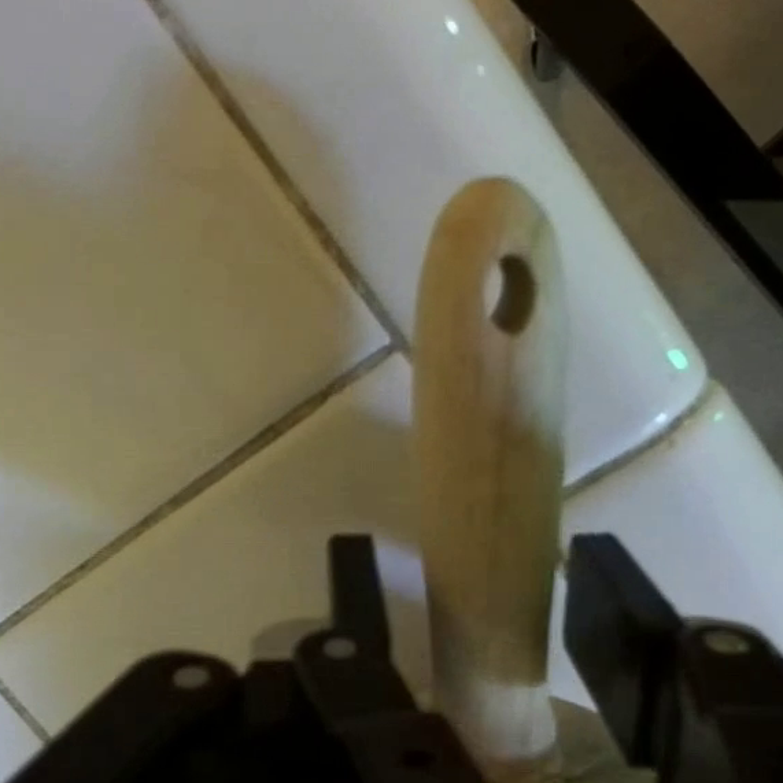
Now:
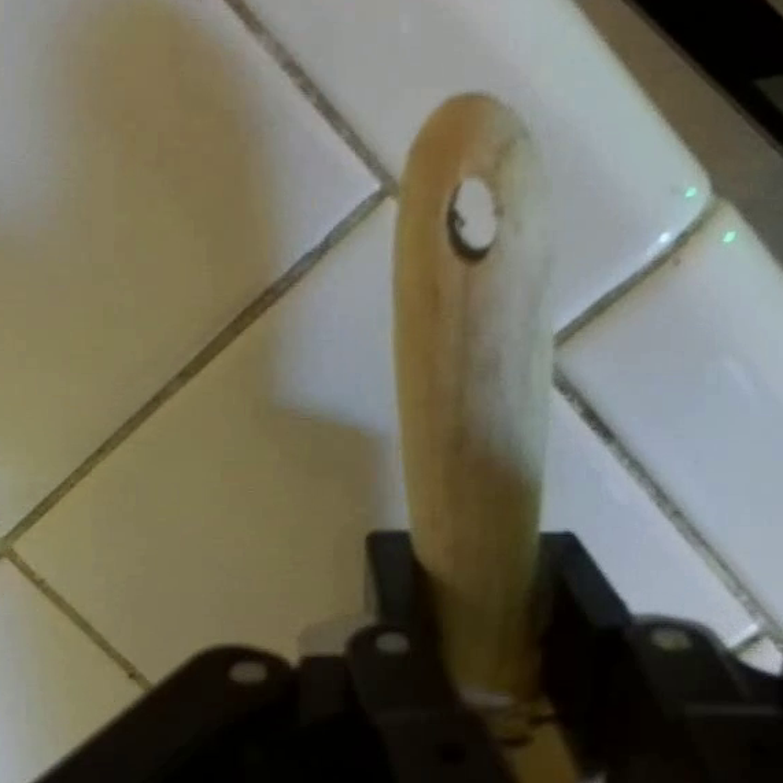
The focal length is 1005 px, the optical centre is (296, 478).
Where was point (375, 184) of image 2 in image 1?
[385, 339]
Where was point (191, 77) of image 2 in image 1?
[214, 216]
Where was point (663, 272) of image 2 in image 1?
[657, 451]
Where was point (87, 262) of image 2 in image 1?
[89, 382]
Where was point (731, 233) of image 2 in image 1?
[720, 413]
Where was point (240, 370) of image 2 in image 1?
[233, 503]
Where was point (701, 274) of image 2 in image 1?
[691, 456]
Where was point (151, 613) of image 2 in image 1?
hidden
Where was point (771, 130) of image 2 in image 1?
[736, 248]
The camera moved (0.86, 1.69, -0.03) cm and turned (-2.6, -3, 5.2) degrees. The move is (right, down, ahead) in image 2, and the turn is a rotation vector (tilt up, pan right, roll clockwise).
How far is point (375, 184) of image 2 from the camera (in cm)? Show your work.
Match in image 1: (385, 339)
Lens distortion: small
With the camera's turn undone = (385, 339) rotated by (2.6, 3, -5.2) degrees = (424, 281)
Parallax in y = 281 - 184 = 97 px
Pixels from centre = 281 - 478 = -197 px
Depth = (focal length * move down - pixels from centre * move ahead) / parallax = (1005 * 1.69 - (-197) * (-0.03)) / 97 = (1698.45 - 5.91) / 97 = 1692.54 / 97 = 17.4 cm
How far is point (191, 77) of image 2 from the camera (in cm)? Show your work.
Match in image 1: (214, 216)
Lens distortion: small
With the camera's turn undone = (214, 216) rotated by (2.6, 3, -5.2) degrees = (240, 174)
Parallax in y = 174 - 77 = 97 px
Pixels from centre = 174 - 478 = -304 px
Depth = (focal length * move down - pixels from centre * move ahead) / parallax = (1005 * 1.69 - (-304) * (-0.03)) / 97 = (1698.45 - 9.12) / 97 = 1689.33 / 97 = 17.4 cm
